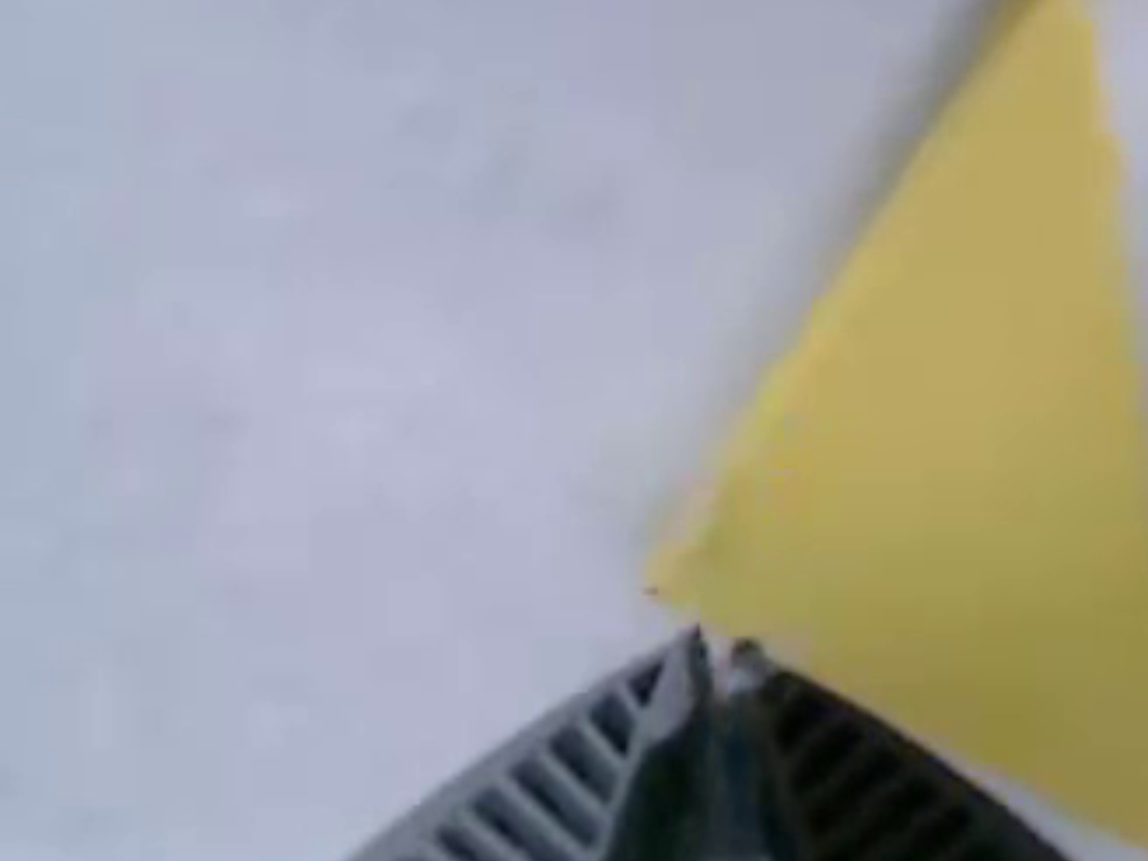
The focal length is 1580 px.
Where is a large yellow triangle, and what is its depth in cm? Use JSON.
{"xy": [932, 526], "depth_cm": 16.0}
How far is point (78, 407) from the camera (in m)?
0.153
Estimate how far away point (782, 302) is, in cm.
15.0
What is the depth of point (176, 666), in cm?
16.6
